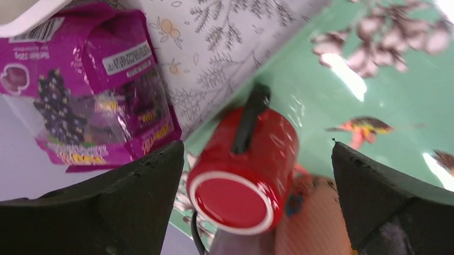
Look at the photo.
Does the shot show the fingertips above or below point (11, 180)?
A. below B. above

B

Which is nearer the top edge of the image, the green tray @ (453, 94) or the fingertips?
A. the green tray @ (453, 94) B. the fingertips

A

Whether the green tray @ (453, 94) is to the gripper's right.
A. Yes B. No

A

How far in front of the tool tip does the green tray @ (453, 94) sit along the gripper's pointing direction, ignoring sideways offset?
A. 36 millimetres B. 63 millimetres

B

